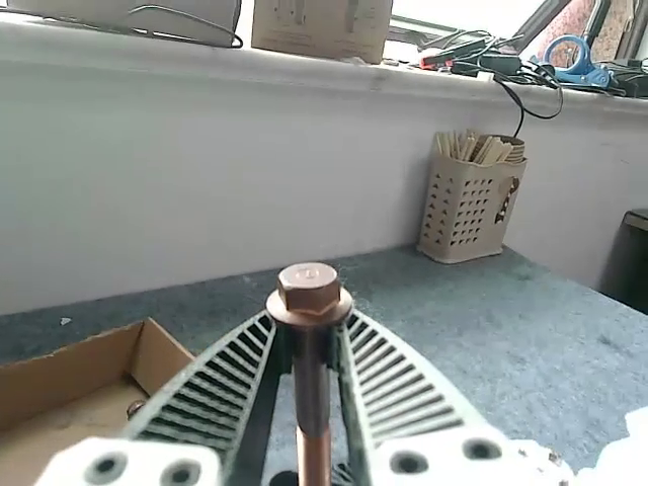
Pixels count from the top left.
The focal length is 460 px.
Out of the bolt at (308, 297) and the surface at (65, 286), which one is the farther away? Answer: The surface at (65, 286).
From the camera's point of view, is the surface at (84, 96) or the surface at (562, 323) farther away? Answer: The surface at (562, 323).
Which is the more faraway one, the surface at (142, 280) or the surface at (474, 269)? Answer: The surface at (474, 269).
